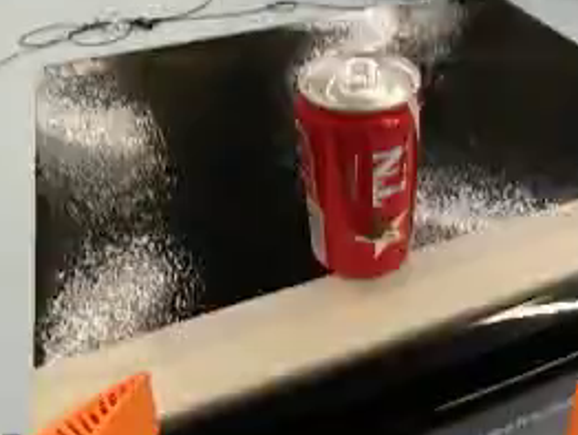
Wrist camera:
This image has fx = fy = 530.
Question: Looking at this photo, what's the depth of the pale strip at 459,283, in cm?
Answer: 28.1 cm, roughly.

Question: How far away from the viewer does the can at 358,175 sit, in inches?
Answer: It's 9.7 in away.

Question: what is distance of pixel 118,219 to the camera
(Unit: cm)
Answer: 37.6 cm.

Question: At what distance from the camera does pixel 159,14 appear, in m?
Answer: Roughly 2.775 m from the viewpoint.

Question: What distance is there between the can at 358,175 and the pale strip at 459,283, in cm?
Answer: approx 9.0 cm

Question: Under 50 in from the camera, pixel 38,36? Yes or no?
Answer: No.

